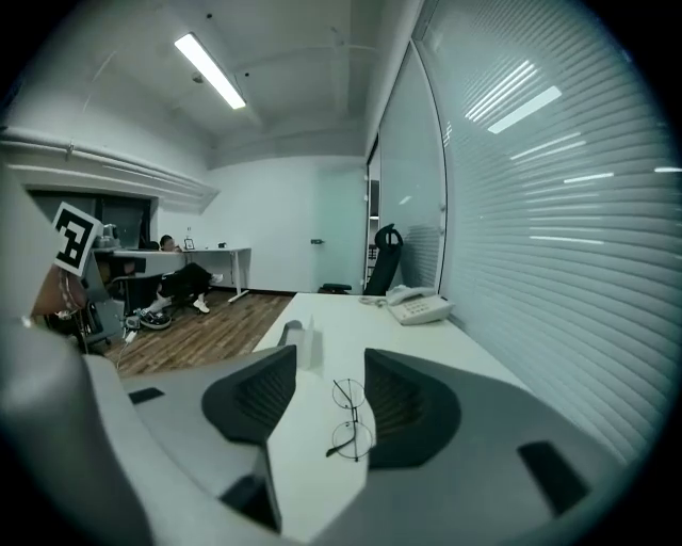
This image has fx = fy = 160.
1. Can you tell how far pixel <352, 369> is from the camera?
Close to 0.31 metres.
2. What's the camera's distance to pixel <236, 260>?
2.48 metres, roughly.
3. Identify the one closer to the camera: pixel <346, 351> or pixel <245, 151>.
Pixel <346, 351> sits closer.
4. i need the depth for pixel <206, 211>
2.65 metres.
